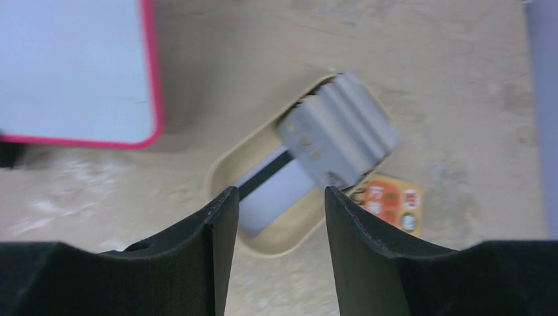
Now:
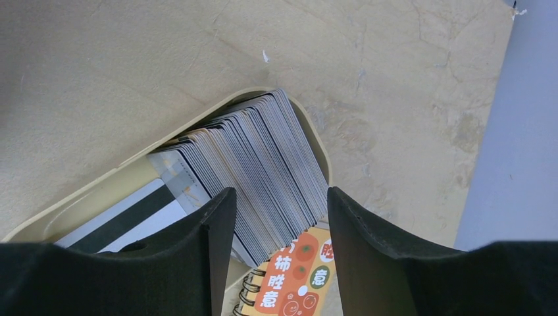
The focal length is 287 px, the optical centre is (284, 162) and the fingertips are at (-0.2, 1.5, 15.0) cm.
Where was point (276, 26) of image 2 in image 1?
[333, 49]
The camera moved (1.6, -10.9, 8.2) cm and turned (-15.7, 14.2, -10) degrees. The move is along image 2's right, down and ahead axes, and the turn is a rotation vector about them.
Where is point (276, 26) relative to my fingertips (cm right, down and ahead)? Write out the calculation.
In image 1: (333, 49)
Lens distortion: small
With the camera's turn undone = (333, 49) rotated by (15.7, -14.2, 10) degrees = (292, -46)
Shift in y = -46 - 26 = -72 px
Pixels from centre = -46 - 162 = -208 px
Depth = (focal length * move down - pixels from centre * move ahead) / shift = (287 * (-10.9) - (-208) * 8.2) / (-72) = (-3128.3 - (-1705.6)) / (-72) = -1422.7 / (-72) = 19.8 cm
Right of the camera: about -0.5 cm
Down from the camera: about -9.5 cm
Offset = (right, down, depth) - fingertips = (-0.5, -9.5, 19.8) - (-0.2, 1.5, 15.0) = (-0.3, -11.0, 4.8) cm
Between the fingers? no
